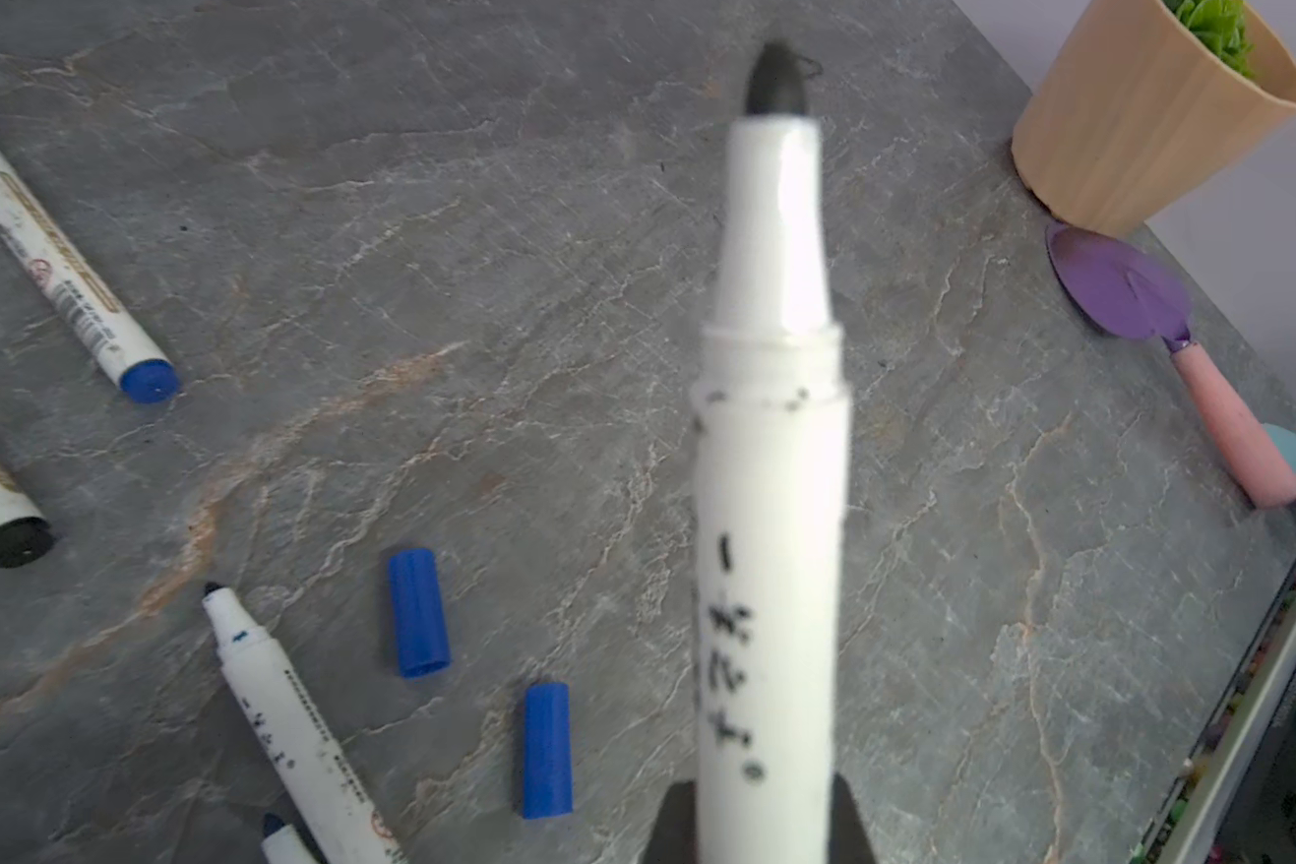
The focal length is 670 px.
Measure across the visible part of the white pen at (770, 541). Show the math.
Actual size ≈ 1.2 cm
Edge pixels: (696, 541), (841, 541)
Size in the image = 841 − 696 = 145 px
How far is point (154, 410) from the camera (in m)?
0.20
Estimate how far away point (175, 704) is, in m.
0.18
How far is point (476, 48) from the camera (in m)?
0.32
